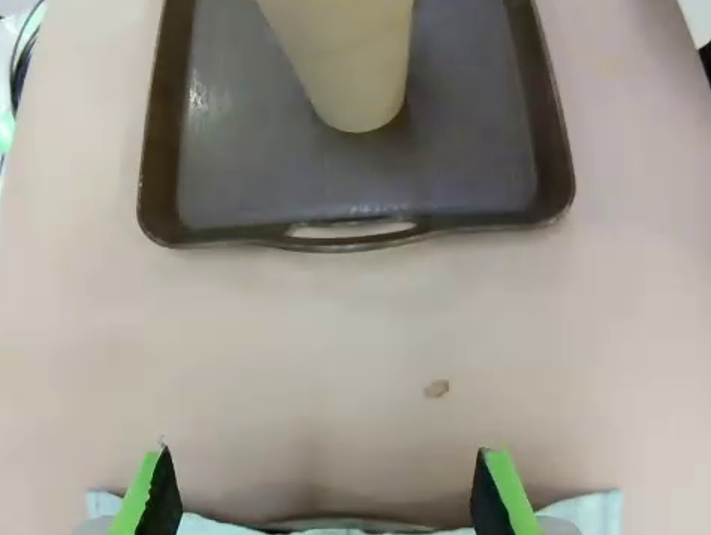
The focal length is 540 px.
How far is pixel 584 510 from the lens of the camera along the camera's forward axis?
291 mm

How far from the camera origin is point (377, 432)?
32.5 centimetres

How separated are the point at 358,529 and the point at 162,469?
19.8 cm

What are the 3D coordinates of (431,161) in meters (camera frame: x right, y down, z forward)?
(0.052, -0.072, 0.359)

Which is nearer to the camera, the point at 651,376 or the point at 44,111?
the point at 651,376

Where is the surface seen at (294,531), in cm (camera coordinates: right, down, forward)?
(-3.4, 15.3, 29.0)

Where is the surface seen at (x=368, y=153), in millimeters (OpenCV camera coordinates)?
(10, -77, 364)

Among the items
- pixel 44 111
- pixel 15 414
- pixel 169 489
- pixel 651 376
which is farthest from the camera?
pixel 44 111

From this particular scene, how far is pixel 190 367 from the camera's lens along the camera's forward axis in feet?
1.138

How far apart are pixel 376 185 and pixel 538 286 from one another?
0.408ft

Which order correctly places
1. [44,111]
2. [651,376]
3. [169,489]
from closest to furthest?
[169,489]
[651,376]
[44,111]

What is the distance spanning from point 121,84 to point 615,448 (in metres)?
0.461

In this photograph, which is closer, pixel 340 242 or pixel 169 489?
pixel 169 489

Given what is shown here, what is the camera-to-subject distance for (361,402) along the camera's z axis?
0.330 meters

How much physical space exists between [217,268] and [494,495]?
280 millimetres

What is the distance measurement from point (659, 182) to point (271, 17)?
0.280 m

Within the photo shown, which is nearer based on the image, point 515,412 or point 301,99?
point 515,412

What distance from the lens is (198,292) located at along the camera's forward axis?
1.176 feet

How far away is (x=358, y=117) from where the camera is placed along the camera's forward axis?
13.55 inches

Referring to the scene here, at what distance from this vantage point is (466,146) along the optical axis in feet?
1.180

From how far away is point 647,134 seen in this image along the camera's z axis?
0.353 meters

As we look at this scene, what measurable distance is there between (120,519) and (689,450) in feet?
1.138

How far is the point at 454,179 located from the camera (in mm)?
355
